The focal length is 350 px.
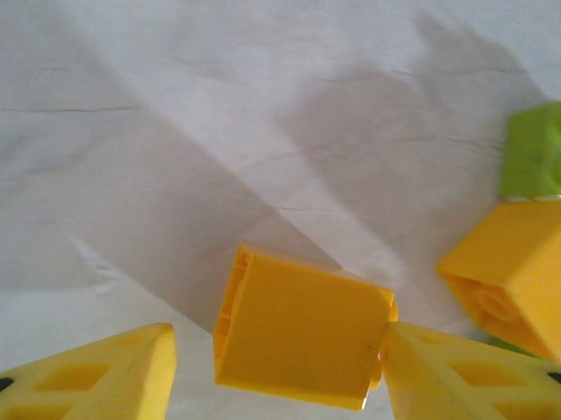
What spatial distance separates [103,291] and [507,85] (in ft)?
0.526

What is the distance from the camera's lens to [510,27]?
0.130m

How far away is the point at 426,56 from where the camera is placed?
4.85 inches

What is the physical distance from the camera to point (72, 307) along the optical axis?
10.2cm

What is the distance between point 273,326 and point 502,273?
69 millimetres

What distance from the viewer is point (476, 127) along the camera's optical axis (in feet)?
0.418

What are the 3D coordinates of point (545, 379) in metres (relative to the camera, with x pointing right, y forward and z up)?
(0.048, 0.061, -0.030)

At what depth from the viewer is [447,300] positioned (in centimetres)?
12.6

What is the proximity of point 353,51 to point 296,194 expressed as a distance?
0.054 m

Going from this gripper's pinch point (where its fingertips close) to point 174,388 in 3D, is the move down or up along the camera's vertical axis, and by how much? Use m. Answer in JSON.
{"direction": "down", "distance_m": 0.021}

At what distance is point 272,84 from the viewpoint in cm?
11.3

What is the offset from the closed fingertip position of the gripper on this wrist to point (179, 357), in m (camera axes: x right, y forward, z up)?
(-0.031, 0.015, -0.011)

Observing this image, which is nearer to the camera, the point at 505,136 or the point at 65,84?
the point at 65,84

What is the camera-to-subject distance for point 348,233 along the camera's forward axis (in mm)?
118

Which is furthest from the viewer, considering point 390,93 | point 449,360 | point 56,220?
point 390,93

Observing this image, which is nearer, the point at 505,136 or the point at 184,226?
the point at 184,226

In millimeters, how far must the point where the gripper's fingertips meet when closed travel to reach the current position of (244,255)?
25

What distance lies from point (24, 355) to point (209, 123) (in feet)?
0.288

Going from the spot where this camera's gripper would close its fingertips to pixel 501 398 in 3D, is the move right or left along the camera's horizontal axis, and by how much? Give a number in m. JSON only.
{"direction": "right", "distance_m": 0.037}

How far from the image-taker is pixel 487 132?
0.128 m

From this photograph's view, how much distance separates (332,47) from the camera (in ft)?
0.382

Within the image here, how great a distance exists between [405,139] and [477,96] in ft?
0.113

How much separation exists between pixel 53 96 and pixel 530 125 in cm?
15.7

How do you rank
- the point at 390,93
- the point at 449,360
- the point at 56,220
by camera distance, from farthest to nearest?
the point at 390,93
the point at 56,220
the point at 449,360

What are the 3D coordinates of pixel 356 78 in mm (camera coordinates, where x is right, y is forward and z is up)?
(28, 118, 46)

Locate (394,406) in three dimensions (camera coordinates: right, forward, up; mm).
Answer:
(30, 85, -49)

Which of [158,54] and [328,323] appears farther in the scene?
[158,54]
